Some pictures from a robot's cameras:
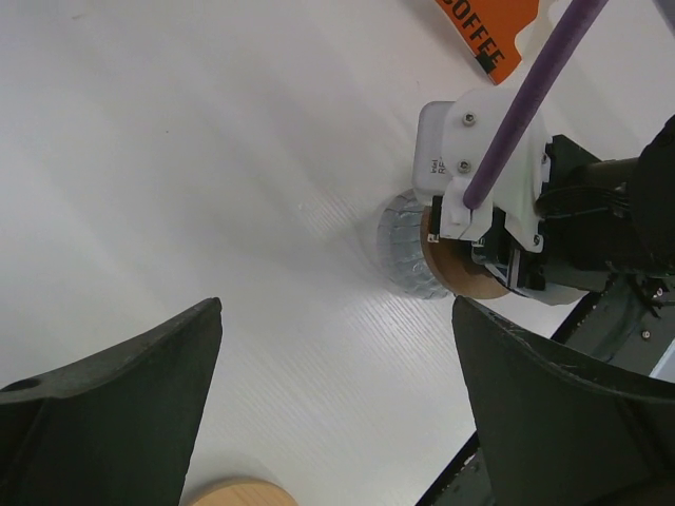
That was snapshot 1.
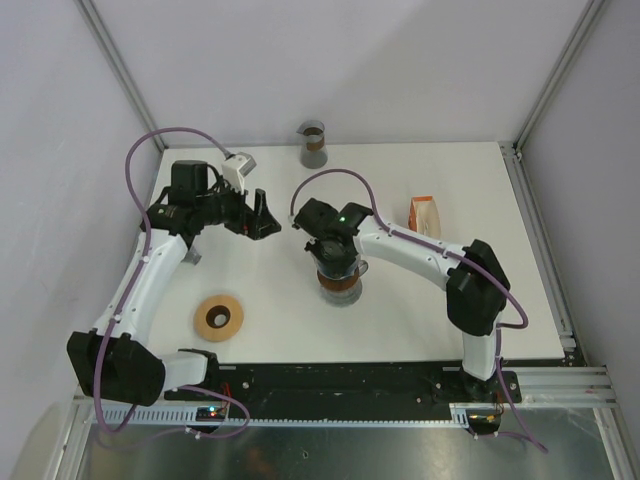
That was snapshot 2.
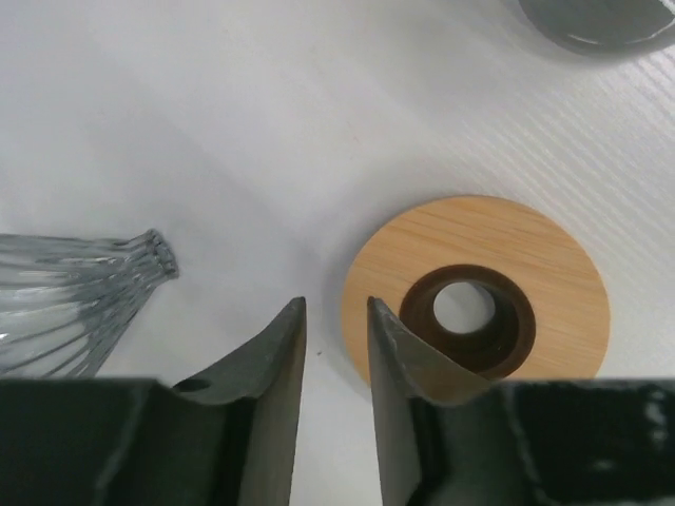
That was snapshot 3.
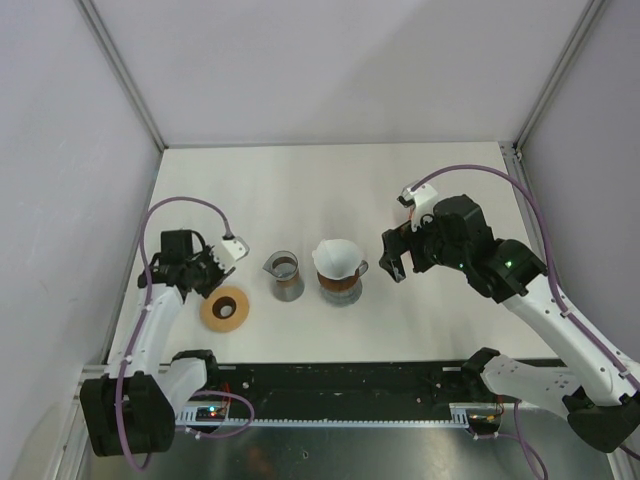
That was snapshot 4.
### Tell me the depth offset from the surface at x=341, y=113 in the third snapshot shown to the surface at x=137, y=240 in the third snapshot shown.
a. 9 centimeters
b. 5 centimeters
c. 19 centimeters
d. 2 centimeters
b

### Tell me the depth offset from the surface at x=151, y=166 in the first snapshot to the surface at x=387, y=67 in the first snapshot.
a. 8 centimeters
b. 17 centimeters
a

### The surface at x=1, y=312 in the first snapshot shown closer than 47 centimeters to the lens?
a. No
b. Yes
b

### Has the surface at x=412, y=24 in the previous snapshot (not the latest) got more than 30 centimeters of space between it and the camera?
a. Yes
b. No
b

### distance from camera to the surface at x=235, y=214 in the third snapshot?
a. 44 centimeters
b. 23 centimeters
b

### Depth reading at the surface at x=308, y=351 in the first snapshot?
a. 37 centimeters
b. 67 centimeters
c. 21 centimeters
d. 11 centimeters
a

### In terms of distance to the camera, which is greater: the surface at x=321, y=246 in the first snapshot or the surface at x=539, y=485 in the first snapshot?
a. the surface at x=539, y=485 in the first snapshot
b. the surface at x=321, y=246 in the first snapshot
b

